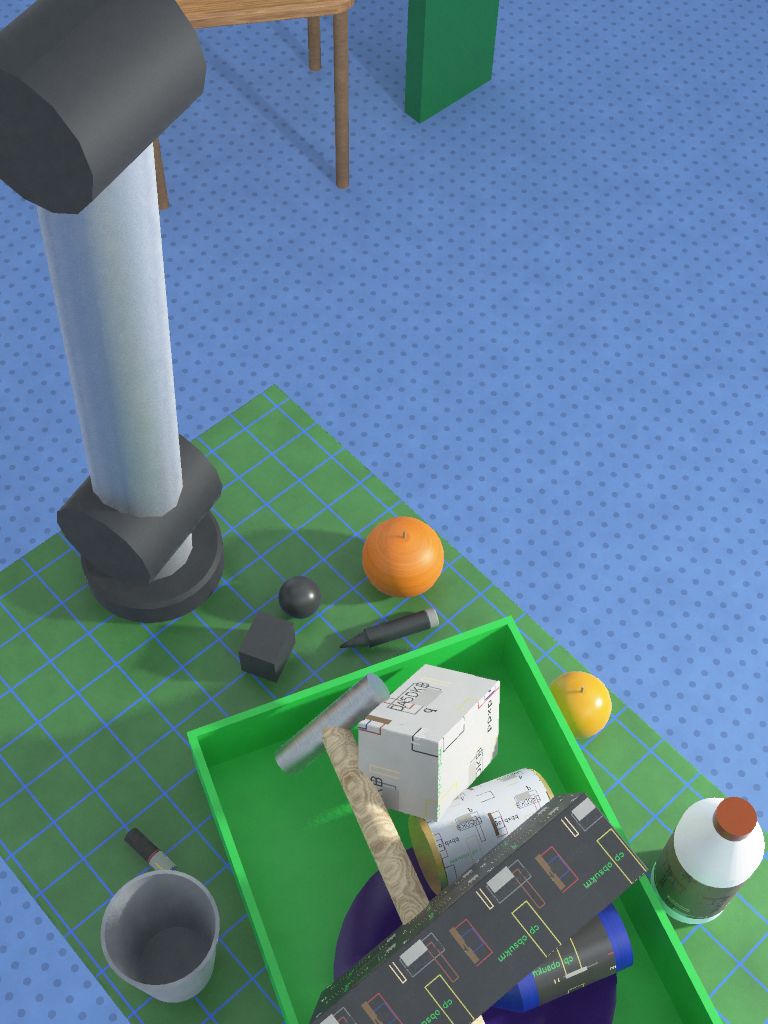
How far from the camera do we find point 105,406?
100.1cm

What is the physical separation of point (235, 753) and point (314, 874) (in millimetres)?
127

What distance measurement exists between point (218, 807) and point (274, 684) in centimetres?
16.7

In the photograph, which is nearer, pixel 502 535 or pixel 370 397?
pixel 502 535

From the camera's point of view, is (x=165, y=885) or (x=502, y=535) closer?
(x=165, y=885)

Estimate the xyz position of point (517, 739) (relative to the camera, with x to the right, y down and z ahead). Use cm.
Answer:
(12.0, 20.4, 119.1)

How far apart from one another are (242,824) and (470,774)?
206mm

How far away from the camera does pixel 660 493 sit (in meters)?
2.40

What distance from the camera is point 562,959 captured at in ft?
3.32

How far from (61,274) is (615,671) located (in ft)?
4.95

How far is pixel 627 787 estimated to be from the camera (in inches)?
46.12

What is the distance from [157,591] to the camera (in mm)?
1231

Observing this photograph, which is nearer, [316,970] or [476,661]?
[316,970]

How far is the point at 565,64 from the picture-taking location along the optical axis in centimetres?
303.3

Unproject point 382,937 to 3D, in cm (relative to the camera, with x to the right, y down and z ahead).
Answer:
(-0.1, 34.7, 108.5)

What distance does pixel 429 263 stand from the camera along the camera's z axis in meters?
2.69

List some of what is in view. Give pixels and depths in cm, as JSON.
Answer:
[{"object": "cup", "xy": [162, 934], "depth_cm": 109.2}, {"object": "hammer", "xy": [359, 788], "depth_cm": 105.9}]

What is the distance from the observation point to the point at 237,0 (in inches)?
94.99
